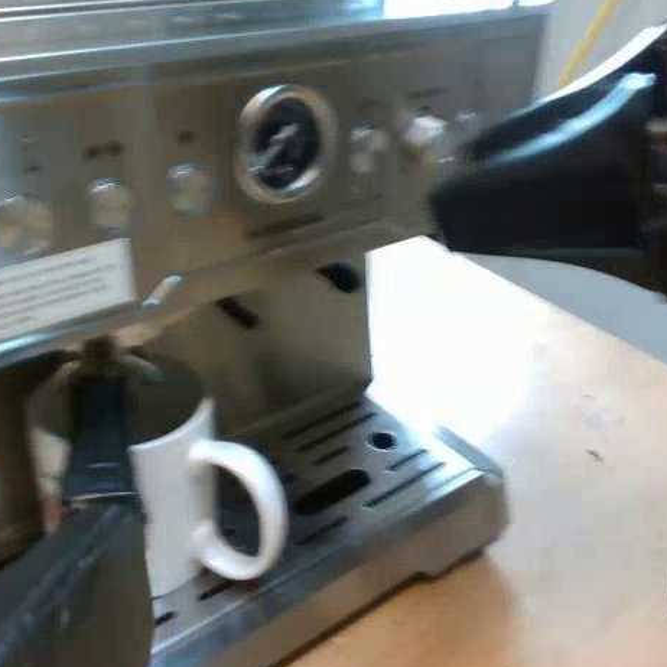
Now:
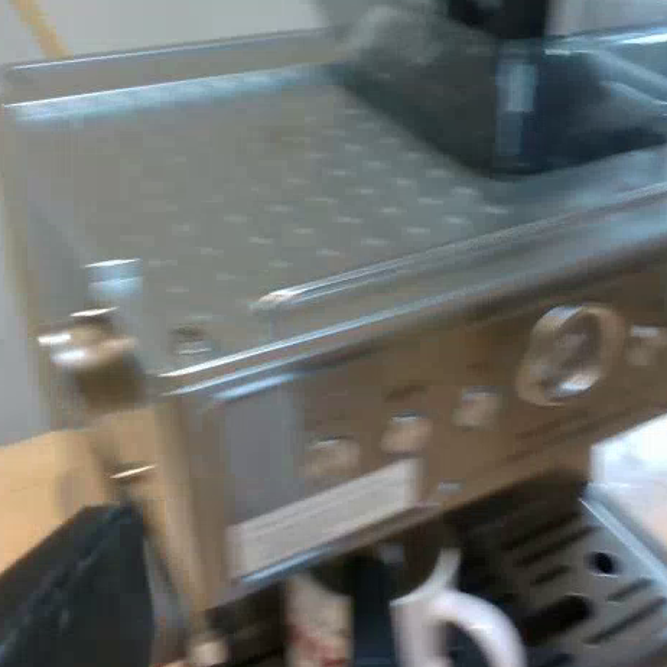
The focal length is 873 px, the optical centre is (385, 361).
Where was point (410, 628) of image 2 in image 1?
[164, 480]
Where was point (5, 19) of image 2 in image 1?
out of view
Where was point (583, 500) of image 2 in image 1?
[365, 393]
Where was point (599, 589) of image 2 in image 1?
[378, 462]
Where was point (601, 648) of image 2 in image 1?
[376, 510]
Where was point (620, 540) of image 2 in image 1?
[399, 421]
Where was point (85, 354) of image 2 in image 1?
out of view
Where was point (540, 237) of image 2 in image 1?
[244, 17]
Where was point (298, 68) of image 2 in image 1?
out of view
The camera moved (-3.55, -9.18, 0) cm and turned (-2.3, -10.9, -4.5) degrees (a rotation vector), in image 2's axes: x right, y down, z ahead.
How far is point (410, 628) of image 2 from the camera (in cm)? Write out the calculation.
In image 1: (164, 480)
Lens distortion: small
Without the rotation = (164, 480) rotated by (2.3, 10.9, 4.5) degrees = (328, 431)
Disparity in y = 431 - 628 = -197 px
Pixels from centre = 431 - 361 = 70 px
Depth = (focal length * move down - pixels from centre * move ahead) / disparity = (873 * (-9.18) - 70 * 0) / (-197) = (-8014.14 - 0) / (-197) = -8014.14 / (-197) = 40.7 cm
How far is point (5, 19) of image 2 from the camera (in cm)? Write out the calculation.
In image 1: out of view, so can't triangulate
Estimated depth ~ 60.9 cm
